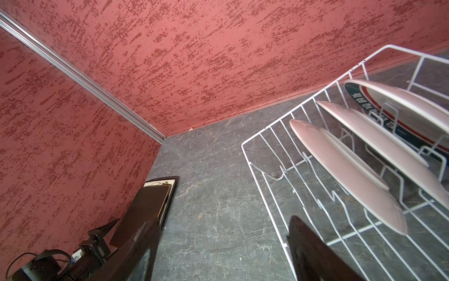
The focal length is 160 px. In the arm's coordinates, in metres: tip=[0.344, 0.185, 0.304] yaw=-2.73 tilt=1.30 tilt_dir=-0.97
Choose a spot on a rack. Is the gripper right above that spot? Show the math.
Rack: at (387, 256)
Where the gripper would land: (318, 274)
Gap right in the image ≈ 0.102 m
Gap up in the image ≈ 0.014 m
Image right, in the arm's axes = (cos(yaw), sin(yaw)) = (cos(-2.73), sin(-2.73)) = (-0.916, -0.400)
Image up, in the arm's axes = (-sin(yaw), cos(yaw)) = (0.400, -0.916)
Move = gap right · image right + gap up · image up = 0.102 · (-0.916, -0.400) + 0.014 · (0.400, -0.916) = (-0.088, -0.054) m
Goal = tip + move = (0.344, 0.185) + (-0.088, -0.054) = (0.256, 0.131) m
Length of the move = √((-0.088)² + (-0.054)²) = 0.103 m
Lined up (within 0.02 m)? 0.103 ≥ 0.02, so no
